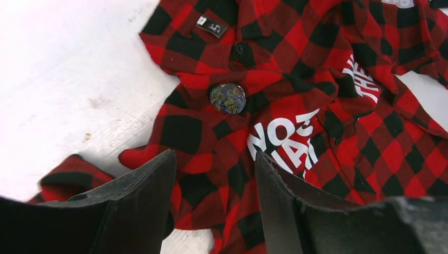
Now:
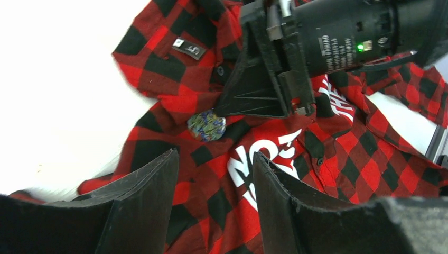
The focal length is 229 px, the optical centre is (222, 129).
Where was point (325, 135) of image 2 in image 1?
[346, 115]
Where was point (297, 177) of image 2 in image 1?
[314, 154]
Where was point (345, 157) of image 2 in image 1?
[366, 137]
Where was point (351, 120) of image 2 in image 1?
[375, 101]
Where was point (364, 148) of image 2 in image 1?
[388, 130]
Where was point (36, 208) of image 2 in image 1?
on the gripper
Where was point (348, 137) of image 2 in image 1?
[371, 117]
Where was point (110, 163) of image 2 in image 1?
[144, 134]
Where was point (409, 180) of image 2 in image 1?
[435, 163]
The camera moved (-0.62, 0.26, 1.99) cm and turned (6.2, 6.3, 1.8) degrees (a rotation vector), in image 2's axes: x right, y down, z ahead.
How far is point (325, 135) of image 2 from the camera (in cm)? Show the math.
Same point in image 1: (346, 115)
Lens distortion: small
Corrected for the turn = (346, 115) rotated by (-6.2, -6.3, -1.8) degrees = (315, 137)
Disparity in x = 315 - 325 = -10 px
Pixels from centre = 315 - 222 = 93 px
Depth = (focal length · move right - pixels from centre · move ahead) / disparity = (229 · (-0.62) - 93 · 1.99) / (-10) = (-141.98 - 185.07) / (-10) = -327.05 / (-10) = 32.7 cm
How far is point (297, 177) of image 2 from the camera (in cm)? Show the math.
Same point in image 1: (314, 154)
Lens distortion: small
Corrected for the turn = (314, 154) rotated by (-6.2, -6.3, -1.8) degrees = (288, 176)
Disparity in x = 288 - 297 = -9 px, too small to triangulate
Depth ≈ 31.1 cm
